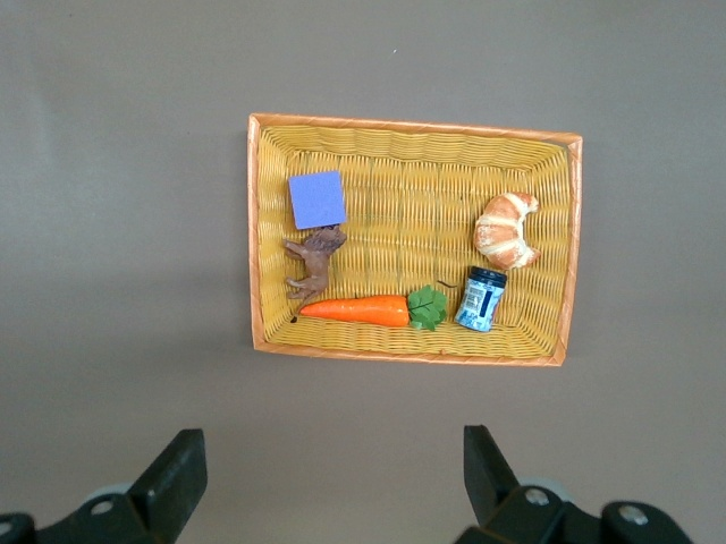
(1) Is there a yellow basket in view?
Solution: yep
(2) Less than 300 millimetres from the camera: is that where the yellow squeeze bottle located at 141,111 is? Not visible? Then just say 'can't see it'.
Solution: can't see it
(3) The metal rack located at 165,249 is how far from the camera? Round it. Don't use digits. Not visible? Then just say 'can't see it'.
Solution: can't see it
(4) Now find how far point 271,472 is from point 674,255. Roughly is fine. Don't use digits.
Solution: six hundred thirty-four millimetres
